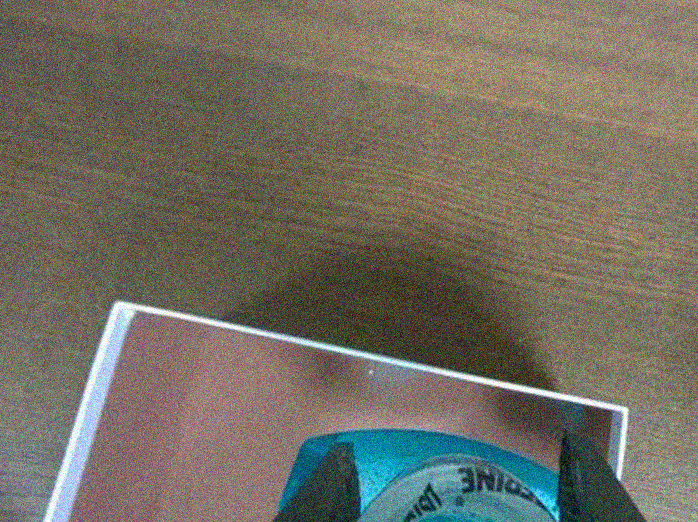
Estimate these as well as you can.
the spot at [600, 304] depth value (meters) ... 0.291
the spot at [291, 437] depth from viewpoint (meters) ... 0.295
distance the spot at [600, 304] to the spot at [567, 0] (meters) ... 0.187
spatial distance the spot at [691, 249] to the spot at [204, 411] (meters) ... 0.272
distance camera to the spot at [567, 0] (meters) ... 0.333
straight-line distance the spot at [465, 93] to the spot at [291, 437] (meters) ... 0.213
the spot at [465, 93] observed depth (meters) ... 0.327
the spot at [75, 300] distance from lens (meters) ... 0.328
